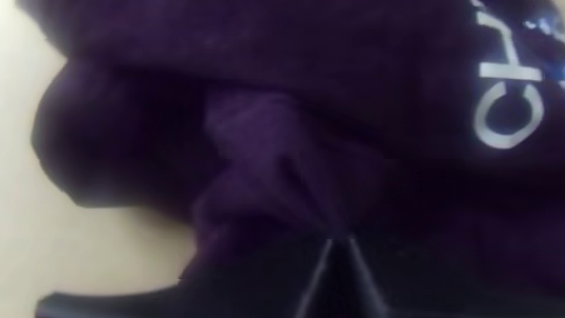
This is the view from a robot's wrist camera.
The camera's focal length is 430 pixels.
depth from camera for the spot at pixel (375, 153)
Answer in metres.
Maybe 0.131 m.
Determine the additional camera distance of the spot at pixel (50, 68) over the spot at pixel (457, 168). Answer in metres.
By about 0.053 m.
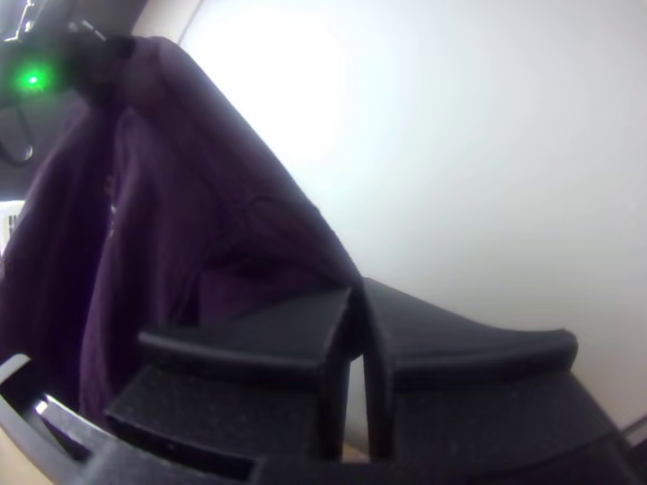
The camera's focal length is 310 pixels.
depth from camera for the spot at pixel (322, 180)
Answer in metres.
Maybe 0.607 m.
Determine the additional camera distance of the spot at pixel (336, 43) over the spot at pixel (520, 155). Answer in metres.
By about 0.117 m.
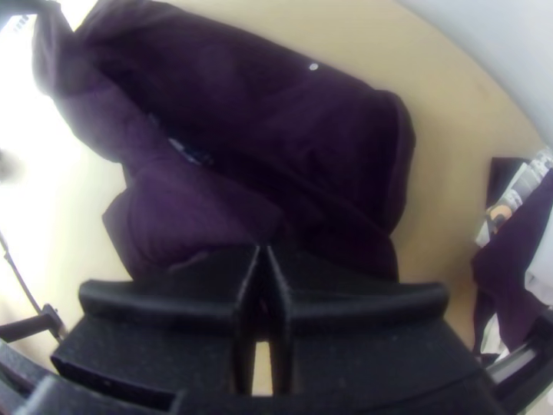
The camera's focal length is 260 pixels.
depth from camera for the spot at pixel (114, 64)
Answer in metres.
Maybe 0.254 m.
